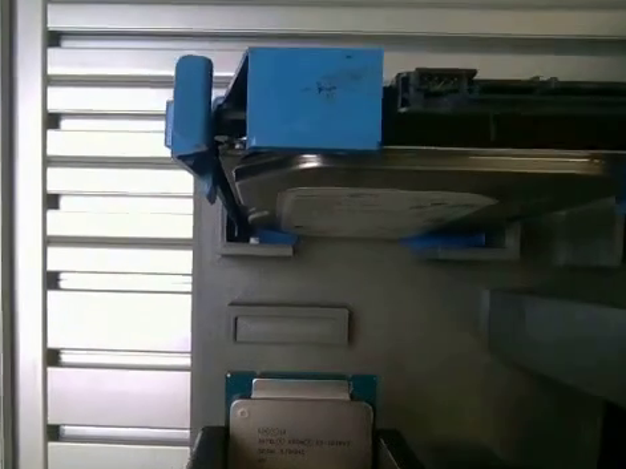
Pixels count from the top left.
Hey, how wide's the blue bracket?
Around 20mm.
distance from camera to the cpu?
Around 140mm.
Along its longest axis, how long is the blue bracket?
Around 31mm.
